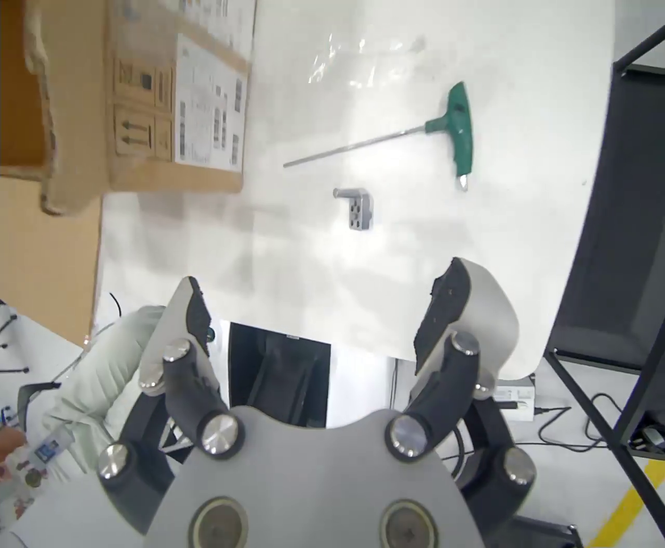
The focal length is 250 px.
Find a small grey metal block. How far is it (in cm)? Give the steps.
Position in the image: (360, 208)
Edge pixels: (353, 188), (353, 229)
Size in the image = 229 − 188 = 41 px
True size ≈ 4.2 cm
Depth = focal length × true size ÷ size in the image = 250 × 4.2 ÷ 41 = 25.6 cm
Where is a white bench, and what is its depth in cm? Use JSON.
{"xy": [305, 235], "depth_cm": 29.7}
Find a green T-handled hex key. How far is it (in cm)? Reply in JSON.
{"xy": [460, 129], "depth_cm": 20.5}
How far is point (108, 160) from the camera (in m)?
0.151
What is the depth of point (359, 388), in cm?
55.9
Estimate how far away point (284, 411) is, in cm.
69.2
